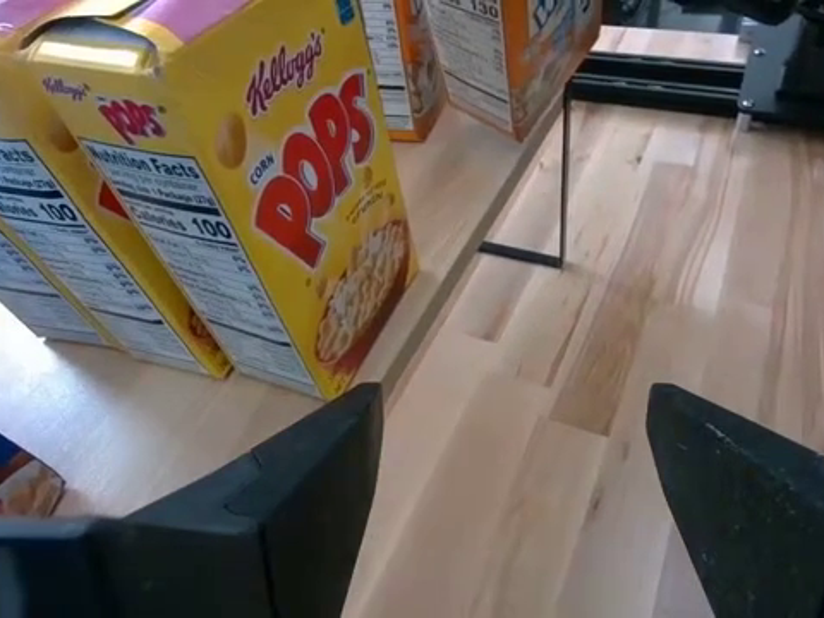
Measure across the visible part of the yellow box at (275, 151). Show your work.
Real size ≈ 8.1 cm
Edges: (143, 232), (378, 88)
Size in pixels = √((378 - 143)² + (232 - 88)²) = 276 px
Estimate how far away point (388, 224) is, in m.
0.200
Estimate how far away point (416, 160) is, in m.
0.287
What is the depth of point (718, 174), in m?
0.489
